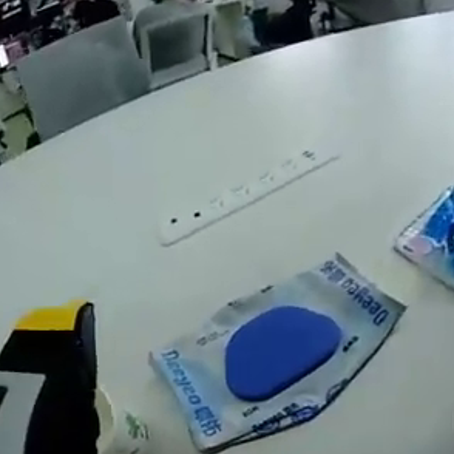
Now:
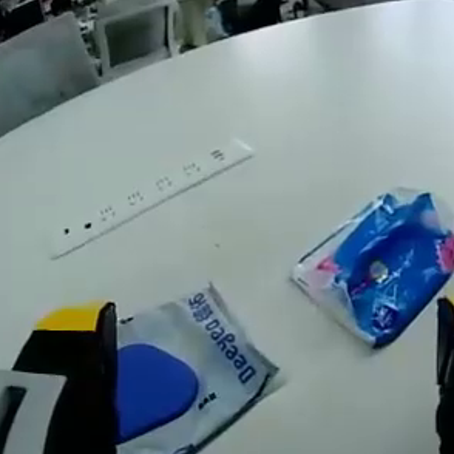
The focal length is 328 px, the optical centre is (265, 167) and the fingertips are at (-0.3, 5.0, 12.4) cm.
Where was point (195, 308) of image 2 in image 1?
[328, 272]
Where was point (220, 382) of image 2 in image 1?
[358, 327]
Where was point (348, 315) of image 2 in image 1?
[443, 270]
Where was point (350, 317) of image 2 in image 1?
[445, 272]
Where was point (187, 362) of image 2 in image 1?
[329, 315]
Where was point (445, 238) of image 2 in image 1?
out of view
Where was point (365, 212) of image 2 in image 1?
[439, 199]
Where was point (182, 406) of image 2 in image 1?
[329, 352]
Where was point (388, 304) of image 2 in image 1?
out of view
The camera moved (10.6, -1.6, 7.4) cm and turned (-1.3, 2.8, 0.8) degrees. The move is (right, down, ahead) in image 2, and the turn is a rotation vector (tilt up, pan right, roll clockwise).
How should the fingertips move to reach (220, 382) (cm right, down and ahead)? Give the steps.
In image 1: (358, 327)
Lens distortion: too large to triangulate
Estimated depth ~ 19.7 cm
Right of the camera ~ -3.2 cm
Down from the camera ~ 15.4 cm
Offset = (right, down, depth) - fingertips = (-3.2, 15.4, 19.7) - (-0.3, 5.0, 12.4) = (-2.9, 10.4, 7.3) cm
If I closed now, would that point be between the fingertips? no
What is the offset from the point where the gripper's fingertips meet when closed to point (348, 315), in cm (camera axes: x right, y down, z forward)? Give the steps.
In image 1: (443, 270)
Lens distortion: too large to triangulate
Estimated depth ~ 22.2 cm
Right of the camera ~ 6.2 cm
Down from the camera ~ 11.1 cm
Offset = (right, down, depth) - fingertips = (6.2, 11.1, 22.2) - (-0.3, 5.0, 12.4) = (6.5, 6.1, 9.8) cm
If I closed now, would that point be between the fingertips? no
